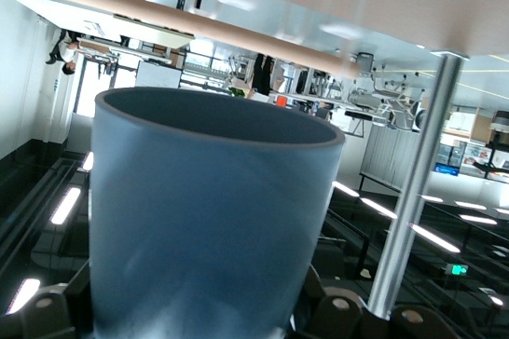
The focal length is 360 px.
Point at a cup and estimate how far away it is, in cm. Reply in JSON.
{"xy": [211, 210], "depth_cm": 8.4}
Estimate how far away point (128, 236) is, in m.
0.091
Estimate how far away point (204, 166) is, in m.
0.081
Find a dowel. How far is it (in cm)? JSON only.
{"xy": [173, 20], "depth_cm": 24.8}
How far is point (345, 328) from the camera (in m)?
0.098
